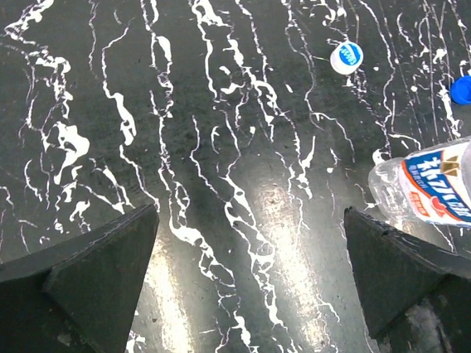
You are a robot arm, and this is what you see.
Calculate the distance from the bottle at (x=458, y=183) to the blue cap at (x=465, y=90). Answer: The 3D distance between the bottle at (x=458, y=183) and the blue cap at (x=465, y=90) comes to 210 mm.
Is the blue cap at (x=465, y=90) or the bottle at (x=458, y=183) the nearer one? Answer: Checking the blue cap at (x=465, y=90) against the bottle at (x=458, y=183), the one with less depth is the bottle.
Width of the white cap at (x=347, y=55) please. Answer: The width across the white cap at (x=347, y=55) works out to 30 mm.
